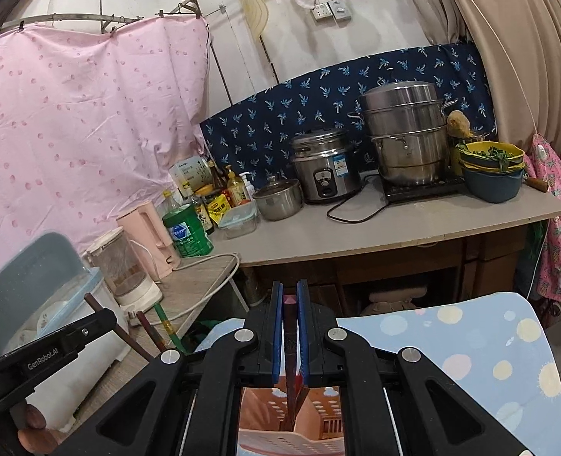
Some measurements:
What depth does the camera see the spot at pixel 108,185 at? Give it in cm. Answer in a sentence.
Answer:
Looking through the camera, the spot at pixel 108,185 is about 66.7 centimeters away.
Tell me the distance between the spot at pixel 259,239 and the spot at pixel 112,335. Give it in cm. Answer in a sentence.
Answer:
Going straight from the spot at pixel 259,239 to the spot at pixel 112,335 covers 54.4 centimeters.
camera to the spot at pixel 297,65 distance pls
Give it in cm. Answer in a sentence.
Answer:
Seen from the camera, the spot at pixel 297,65 lies at a depth of 96.6 centimeters.
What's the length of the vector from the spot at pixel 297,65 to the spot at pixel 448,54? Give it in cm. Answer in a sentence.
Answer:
The estimated distance from the spot at pixel 448,54 to the spot at pixel 297,65 is 71.6 centimeters.
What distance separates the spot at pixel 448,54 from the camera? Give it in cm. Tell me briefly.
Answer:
The depth of the spot at pixel 448,54 is 60.7 centimeters.
